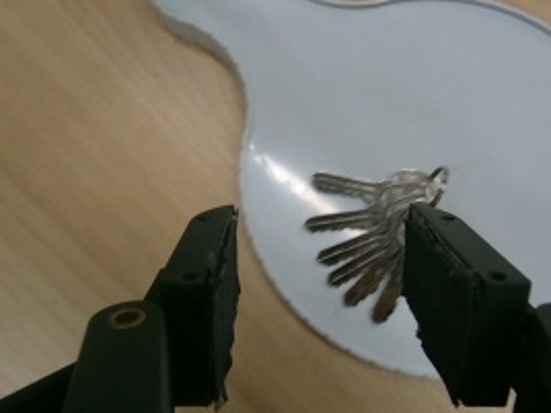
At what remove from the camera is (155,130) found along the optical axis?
0.705 ft

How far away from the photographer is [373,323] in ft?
0.57

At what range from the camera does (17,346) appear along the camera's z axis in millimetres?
197

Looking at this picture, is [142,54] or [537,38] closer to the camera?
[537,38]

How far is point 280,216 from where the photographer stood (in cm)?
18.9

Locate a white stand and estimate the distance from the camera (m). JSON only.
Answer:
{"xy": [506, 103], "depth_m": 0.195}

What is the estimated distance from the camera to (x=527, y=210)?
0.602 ft

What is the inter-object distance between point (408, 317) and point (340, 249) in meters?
0.04

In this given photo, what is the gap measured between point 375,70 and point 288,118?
45 mm

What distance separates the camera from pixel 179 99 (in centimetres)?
21.8

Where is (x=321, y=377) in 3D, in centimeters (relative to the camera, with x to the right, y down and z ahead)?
(1.9, 7.1, 18.4)

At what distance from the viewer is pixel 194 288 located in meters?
0.07

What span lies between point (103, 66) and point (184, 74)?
0.04 metres

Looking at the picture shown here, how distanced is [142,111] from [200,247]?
0.15 metres

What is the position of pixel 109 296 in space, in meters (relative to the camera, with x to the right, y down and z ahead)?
(-0.073, 0.040, 0.198)

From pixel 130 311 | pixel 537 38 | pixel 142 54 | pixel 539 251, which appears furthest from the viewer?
pixel 142 54

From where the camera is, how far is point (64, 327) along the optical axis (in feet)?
0.65

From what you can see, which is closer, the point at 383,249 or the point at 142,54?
the point at 383,249
